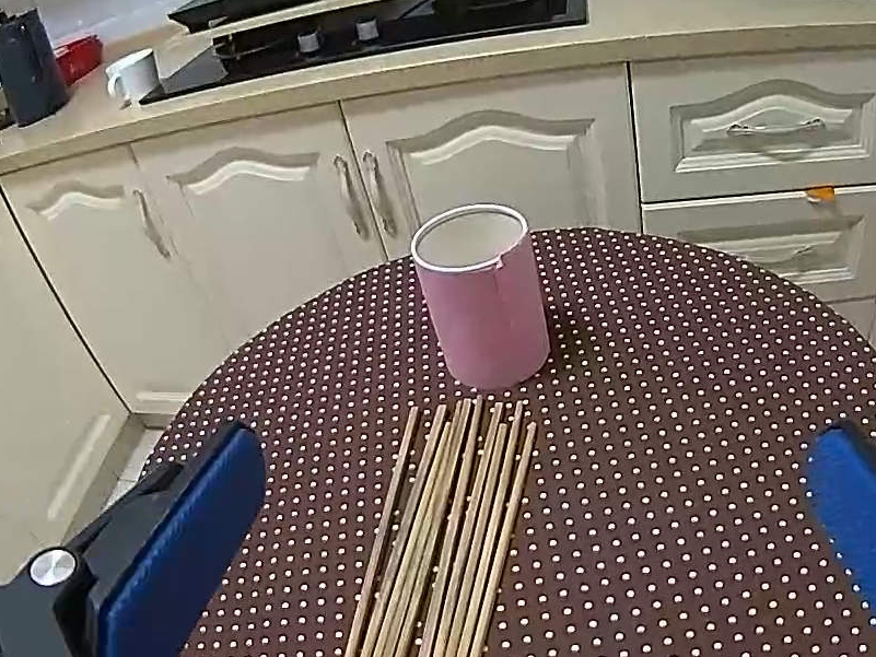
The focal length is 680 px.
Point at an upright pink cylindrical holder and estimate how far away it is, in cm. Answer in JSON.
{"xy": [482, 297], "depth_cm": 43.5}
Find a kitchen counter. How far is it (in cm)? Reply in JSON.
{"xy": [645, 8], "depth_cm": 93.6}
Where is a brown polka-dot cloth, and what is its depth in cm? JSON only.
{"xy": [700, 565], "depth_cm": 33.8}
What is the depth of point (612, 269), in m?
0.581
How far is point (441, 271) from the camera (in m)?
0.428
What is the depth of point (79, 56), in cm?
134.3
